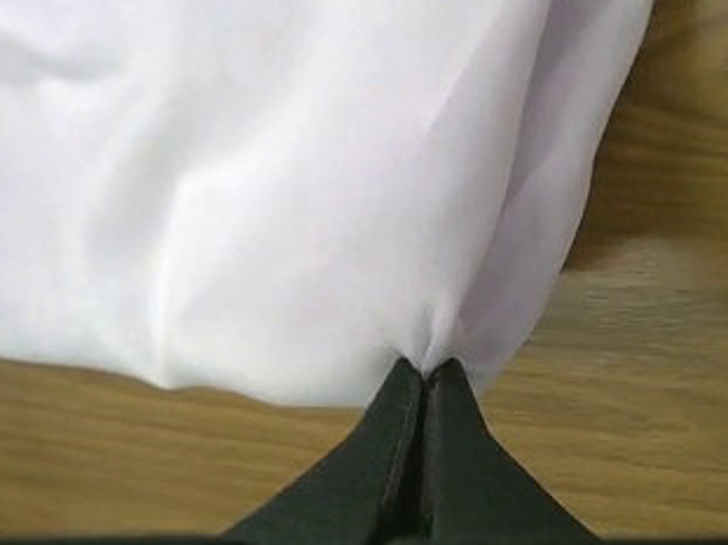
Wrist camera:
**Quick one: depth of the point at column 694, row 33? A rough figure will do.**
Roughly 16 cm

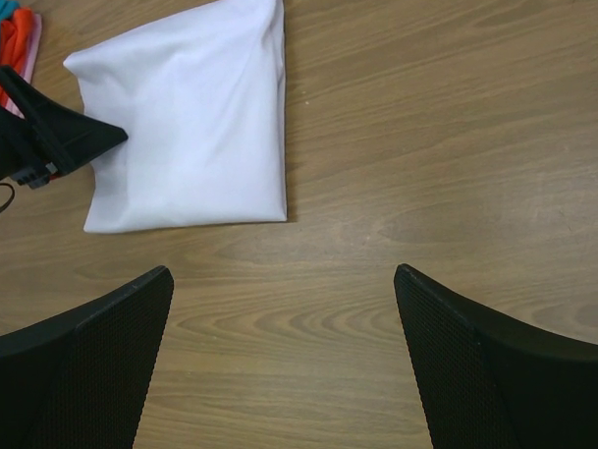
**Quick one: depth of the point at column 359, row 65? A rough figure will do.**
Roughly 32 cm

